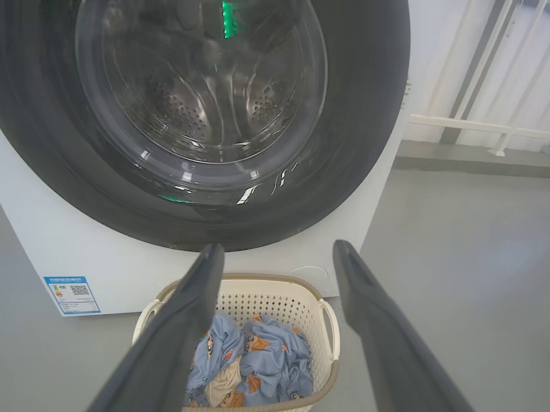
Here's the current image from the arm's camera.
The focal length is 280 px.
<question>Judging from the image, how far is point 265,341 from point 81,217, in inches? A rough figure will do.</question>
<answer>Somewhere around 14 in.</answer>
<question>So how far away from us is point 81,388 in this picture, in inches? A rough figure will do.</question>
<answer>Depth: 18 in.</answer>
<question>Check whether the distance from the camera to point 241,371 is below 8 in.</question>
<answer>no</answer>
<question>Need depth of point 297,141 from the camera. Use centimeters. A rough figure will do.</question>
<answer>42 cm, roughly.</answer>
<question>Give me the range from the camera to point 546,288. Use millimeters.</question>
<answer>I'd say 761 mm.</answer>
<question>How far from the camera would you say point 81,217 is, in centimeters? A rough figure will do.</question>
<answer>It's about 42 cm away.</answer>
